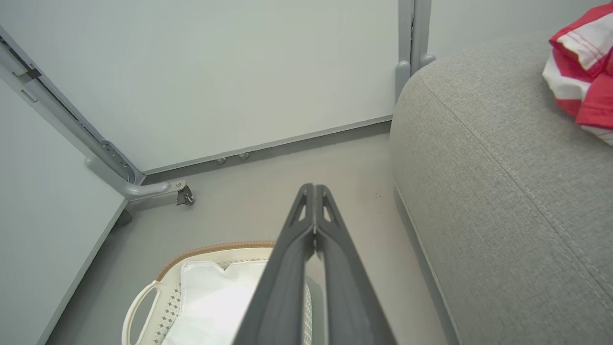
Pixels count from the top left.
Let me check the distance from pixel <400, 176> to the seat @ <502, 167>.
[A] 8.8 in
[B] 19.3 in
A
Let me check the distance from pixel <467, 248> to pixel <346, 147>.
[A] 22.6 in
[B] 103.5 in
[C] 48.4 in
A
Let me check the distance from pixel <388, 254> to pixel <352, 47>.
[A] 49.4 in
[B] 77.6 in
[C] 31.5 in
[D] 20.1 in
D
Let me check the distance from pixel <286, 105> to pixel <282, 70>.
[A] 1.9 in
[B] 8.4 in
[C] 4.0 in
C
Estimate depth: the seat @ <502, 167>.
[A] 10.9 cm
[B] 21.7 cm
B
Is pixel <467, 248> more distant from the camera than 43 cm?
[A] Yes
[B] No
B
